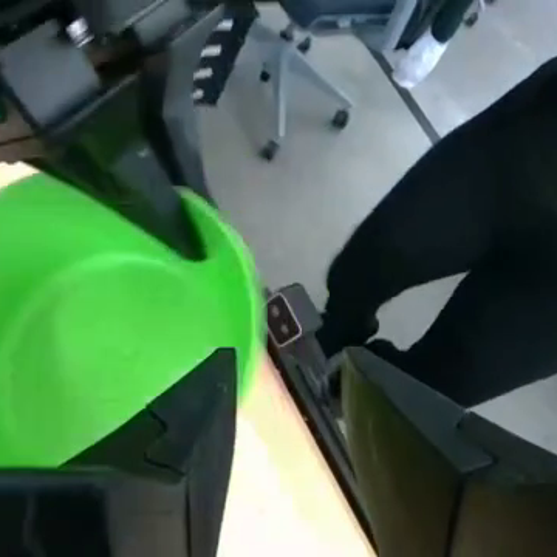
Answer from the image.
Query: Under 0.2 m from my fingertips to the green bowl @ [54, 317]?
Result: Yes.
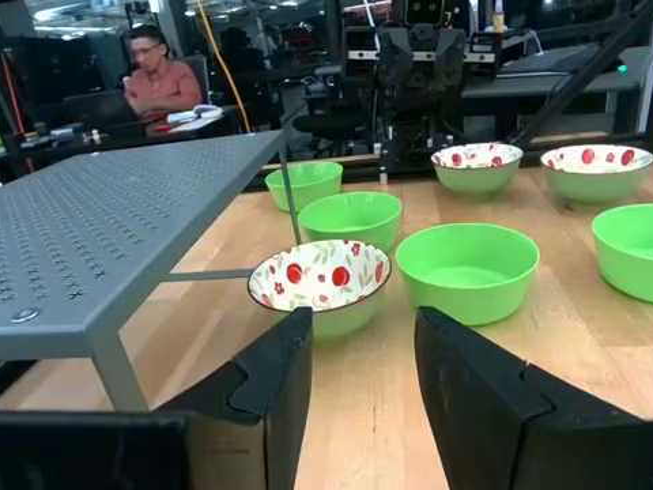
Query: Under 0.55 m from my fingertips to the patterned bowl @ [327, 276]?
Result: Yes.
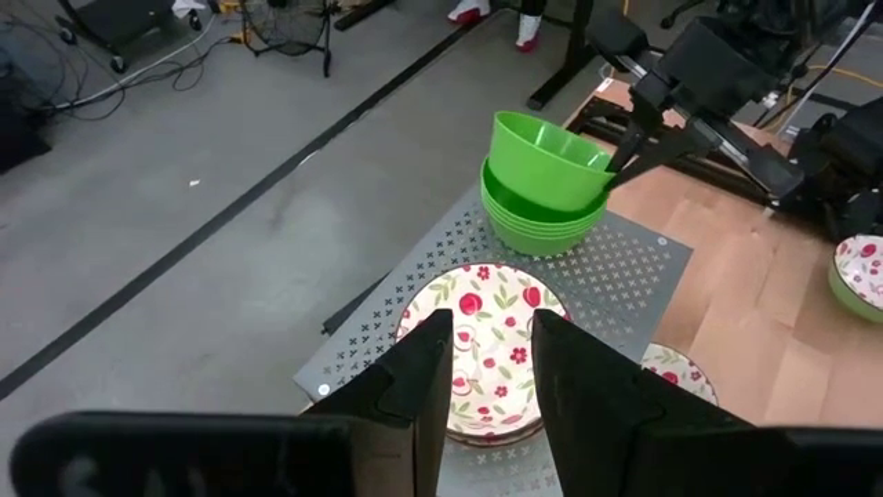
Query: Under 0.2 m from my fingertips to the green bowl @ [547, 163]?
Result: No.
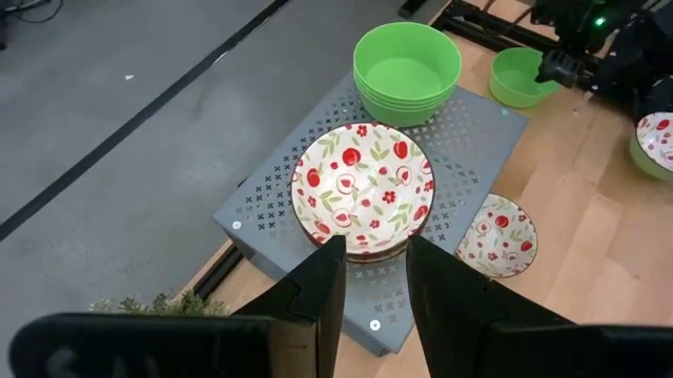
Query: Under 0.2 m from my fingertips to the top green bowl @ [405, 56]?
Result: No.
